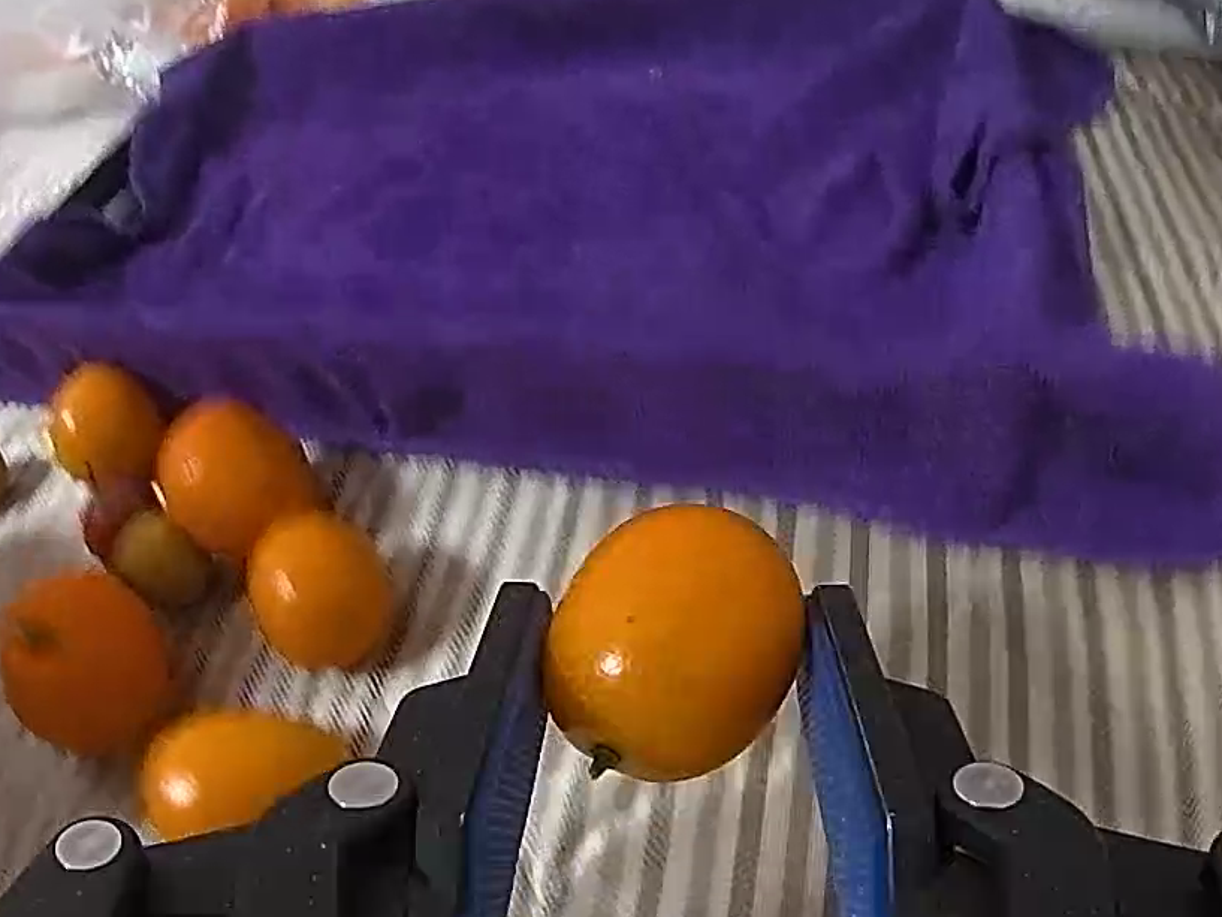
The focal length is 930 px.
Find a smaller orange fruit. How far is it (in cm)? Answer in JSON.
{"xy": [672, 641], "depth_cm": 10.3}
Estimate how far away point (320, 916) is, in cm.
6.0
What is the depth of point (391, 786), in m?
0.076
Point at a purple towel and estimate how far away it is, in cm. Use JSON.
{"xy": [628, 226], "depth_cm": 26.7}
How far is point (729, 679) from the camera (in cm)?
10.3
